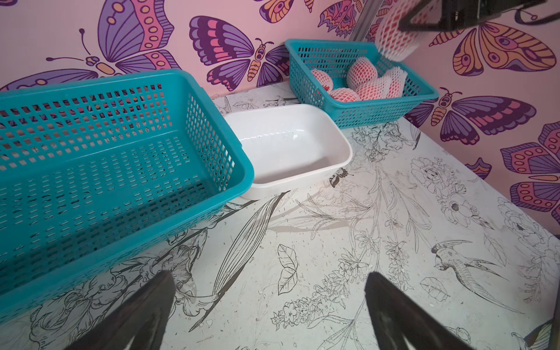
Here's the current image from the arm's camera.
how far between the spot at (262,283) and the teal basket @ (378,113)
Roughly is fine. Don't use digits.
Forty-five centimetres

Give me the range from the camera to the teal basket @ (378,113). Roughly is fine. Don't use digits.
Forty-nine centimetres

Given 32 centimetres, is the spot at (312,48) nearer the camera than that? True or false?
False

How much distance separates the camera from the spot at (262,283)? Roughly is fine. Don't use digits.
Twenty-eight centimetres

